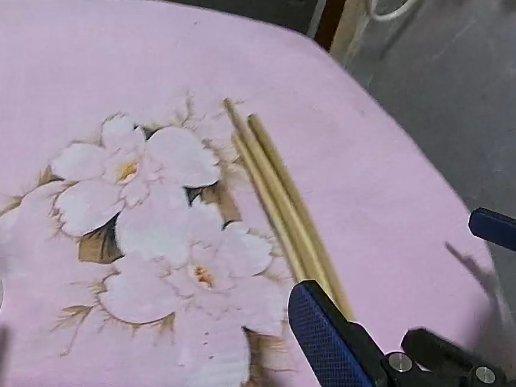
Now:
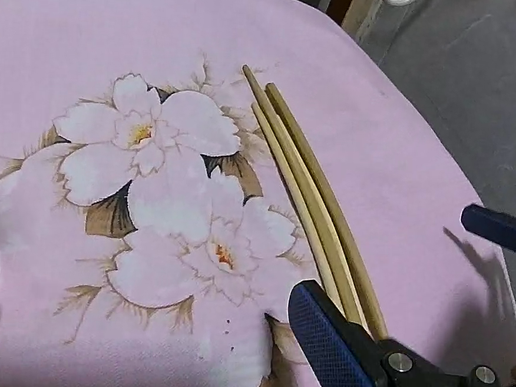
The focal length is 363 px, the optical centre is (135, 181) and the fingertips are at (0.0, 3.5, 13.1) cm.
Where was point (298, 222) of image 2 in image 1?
[276, 242]
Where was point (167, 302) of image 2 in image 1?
[151, 318]
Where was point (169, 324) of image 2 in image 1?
[153, 337]
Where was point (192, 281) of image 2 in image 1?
[174, 299]
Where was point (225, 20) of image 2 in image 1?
[207, 54]
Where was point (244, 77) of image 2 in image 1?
[225, 109]
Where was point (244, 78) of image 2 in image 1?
[225, 110]
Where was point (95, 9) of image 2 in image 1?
[83, 52]
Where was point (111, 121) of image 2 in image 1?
[100, 159]
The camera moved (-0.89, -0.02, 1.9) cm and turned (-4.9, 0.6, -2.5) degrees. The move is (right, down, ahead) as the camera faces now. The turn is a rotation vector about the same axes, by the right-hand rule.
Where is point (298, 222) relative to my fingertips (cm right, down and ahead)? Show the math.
Same point in image 1: (276, 242)
Lens distortion: too large to triangulate
Depth by eye ≈ 16.9 cm
Right of the camera ≈ 8.2 cm
Down from the camera ≈ 2.1 cm
From the fingertips = (right, down, depth) − fingertips = (8.2, 2.1, 16.9) − (0.0, 3.5, 13.1) = (8.2, -1.4, 3.8) cm
If I closed now, would that point be between the fingertips? no
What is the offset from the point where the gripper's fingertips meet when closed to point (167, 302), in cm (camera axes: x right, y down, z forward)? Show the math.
Same point in image 1: (151, 318)
Lens distortion: small
Without the rotation = (151, 318) rotated by (4.9, -0.6, 2.5) degrees = (142, 284)
Disparity in x = 142 − 167 = -25 px
Pixels from centre = 142 − 135 = 7 px
Depth = (focal length × move right − pixels from centre × move ahead) ÷ disparity = (363 × (-0.89) − 7 × 1.9) ÷ (-25) = (-323.07 − 13.3) ÷ (-25) = -336.37 ÷ (-25) = 13.5 cm
Right of the camera ≈ 1.2 cm
Down from the camera ≈ 4.7 cm
From the fingertips = (right, down, depth) − fingertips = (1.2, 4.7, 13.5) − (0.0, 3.5, 13.1) = (1.2, 1.2, 0.4) cm
If I closed now, would that point be between the fingertips? maybe
